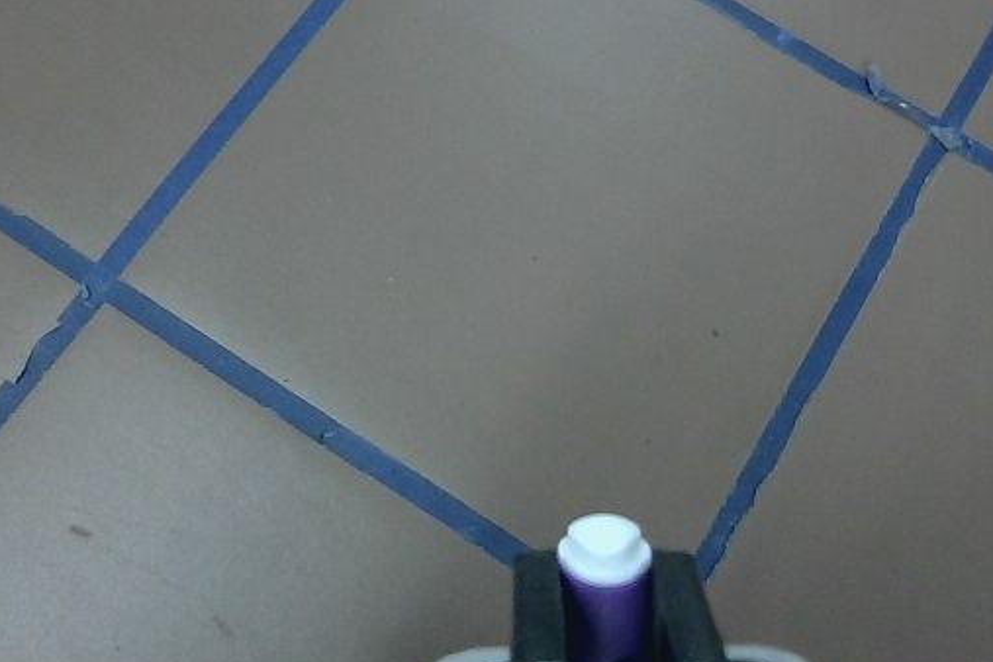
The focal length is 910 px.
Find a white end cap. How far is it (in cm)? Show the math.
Pixel: (602, 553)
Opposite edges: (559, 550), (651, 550)
Apparent size = 651 - 559 = 92 px
Physical size ≈ 1.5 cm
Depth = focal length × physical size / apparent size = 910 × 1.5 / 92 = 14.8 cm
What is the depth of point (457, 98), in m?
0.369
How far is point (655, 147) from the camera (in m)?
0.368
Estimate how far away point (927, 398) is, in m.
0.347
